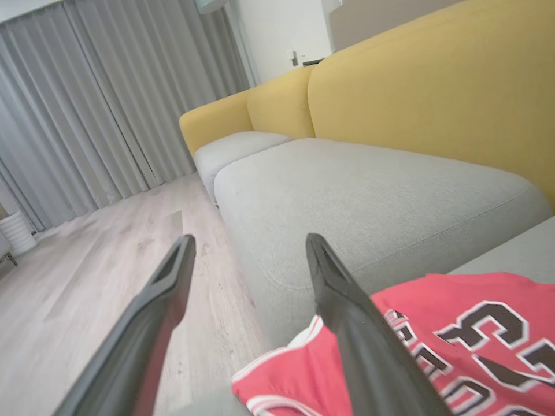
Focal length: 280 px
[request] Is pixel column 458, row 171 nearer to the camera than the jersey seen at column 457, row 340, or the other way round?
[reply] The jersey seen at column 457, row 340
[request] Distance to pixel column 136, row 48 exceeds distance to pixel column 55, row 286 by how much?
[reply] 1.4 meters
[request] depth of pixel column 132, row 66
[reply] 2.9 meters
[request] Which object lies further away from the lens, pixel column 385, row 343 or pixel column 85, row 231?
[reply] Pixel column 85, row 231
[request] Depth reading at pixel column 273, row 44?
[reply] 2.3 meters
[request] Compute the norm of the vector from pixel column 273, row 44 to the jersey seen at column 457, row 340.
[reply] 2.5 meters
